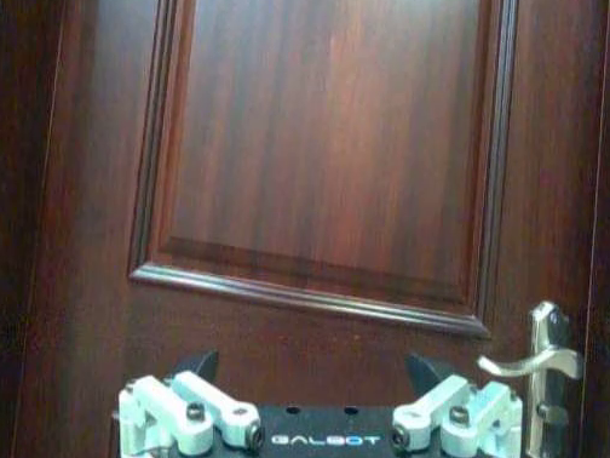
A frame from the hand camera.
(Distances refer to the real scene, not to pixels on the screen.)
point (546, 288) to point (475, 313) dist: 87 millimetres
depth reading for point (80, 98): 457 millimetres
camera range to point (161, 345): 448 millimetres
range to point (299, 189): 466 millimetres
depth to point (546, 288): 470 millimetres
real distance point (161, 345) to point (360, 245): 245 millimetres
